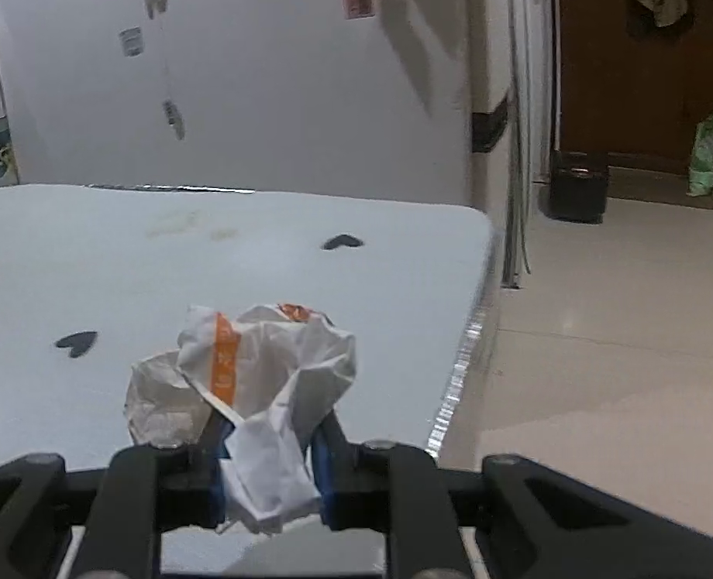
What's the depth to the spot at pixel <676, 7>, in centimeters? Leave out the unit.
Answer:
232.0
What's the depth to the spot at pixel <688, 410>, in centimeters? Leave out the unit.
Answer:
127.9
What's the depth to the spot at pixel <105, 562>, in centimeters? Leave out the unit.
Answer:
5.8
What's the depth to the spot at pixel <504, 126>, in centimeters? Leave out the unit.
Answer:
112.6
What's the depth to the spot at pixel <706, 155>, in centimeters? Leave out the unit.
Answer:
245.2
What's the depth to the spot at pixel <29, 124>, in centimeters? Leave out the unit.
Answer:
124.6
